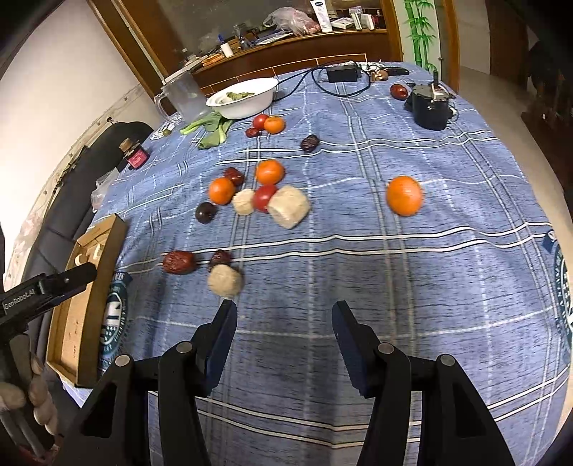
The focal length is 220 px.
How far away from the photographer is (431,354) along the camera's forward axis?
12.3 centimetres

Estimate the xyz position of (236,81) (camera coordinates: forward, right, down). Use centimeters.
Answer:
(83.3, -22.9, -80.7)

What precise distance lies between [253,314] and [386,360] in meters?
0.138

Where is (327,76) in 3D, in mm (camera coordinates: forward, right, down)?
(411, 107, -417)

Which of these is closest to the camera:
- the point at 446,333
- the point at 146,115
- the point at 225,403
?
the point at 446,333

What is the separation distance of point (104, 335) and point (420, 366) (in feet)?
1.227

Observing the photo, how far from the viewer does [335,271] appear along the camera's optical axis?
0.183 meters

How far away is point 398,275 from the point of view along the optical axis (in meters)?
0.162

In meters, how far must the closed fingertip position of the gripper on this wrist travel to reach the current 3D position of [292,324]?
0.050

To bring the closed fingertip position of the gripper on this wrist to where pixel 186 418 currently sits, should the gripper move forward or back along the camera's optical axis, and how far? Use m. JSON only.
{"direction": "back", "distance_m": 0.087}

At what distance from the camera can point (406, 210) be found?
0.564 ft

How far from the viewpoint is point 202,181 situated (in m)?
0.295

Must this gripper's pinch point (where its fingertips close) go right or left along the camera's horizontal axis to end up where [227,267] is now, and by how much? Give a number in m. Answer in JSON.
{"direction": "left", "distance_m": 0.053}

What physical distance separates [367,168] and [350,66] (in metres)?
0.347

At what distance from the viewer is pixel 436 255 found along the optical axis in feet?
0.518

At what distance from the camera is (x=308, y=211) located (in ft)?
0.732

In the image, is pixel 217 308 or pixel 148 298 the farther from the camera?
pixel 148 298

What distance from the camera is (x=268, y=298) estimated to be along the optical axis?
0.190 m

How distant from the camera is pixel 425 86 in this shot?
0.207 m

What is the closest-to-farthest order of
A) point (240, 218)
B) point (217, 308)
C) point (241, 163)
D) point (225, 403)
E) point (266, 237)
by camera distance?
point (225, 403), point (217, 308), point (266, 237), point (240, 218), point (241, 163)

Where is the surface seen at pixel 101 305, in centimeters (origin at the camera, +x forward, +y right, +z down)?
(24.5, -28.1, 9.0)

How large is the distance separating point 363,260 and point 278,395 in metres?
0.132

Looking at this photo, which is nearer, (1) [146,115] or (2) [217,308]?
(2) [217,308]

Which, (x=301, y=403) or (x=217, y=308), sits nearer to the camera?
(x=301, y=403)

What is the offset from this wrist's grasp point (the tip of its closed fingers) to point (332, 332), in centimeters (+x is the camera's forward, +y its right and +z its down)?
(2.8, 3.7, 2.9)

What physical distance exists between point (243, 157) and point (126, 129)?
4.417 ft

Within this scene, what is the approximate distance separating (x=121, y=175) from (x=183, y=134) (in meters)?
0.233
